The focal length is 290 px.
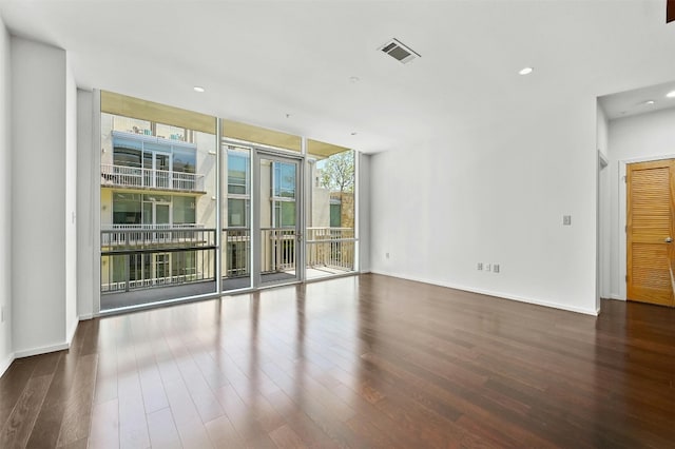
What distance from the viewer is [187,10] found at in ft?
6.95

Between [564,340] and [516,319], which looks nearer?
[564,340]

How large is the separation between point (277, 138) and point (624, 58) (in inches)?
174

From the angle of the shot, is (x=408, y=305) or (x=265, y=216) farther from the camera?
(x=265, y=216)

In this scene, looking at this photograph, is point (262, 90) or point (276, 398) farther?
point (262, 90)

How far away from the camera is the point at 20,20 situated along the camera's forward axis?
2250 millimetres

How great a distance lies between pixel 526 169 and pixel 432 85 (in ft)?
6.69

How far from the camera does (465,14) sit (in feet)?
7.05

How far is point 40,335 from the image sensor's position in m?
2.54

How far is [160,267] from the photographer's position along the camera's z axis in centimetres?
460

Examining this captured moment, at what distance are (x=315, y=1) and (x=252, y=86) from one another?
1532 mm

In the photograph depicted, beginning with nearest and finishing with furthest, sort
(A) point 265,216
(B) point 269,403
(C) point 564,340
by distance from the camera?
(B) point 269,403, (C) point 564,340, (A) point 265,216

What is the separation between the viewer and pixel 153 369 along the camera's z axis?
2.29m

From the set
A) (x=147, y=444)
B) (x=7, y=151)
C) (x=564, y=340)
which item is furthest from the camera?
(x=564, y=340)

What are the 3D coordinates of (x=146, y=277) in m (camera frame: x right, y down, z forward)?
(-2.99, 0.83, 4.57)

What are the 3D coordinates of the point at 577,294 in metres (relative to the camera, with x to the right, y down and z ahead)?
(3.06, 0.90, 3.73)

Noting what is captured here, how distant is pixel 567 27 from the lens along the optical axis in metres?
2.29

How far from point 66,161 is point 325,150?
13.5ft

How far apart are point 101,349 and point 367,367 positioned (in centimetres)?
239

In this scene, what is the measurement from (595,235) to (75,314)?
20.1 ft

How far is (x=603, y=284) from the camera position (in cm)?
449

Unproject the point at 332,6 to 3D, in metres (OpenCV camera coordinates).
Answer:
(-0.03, -1.56, 2.09)

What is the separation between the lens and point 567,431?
159 cm
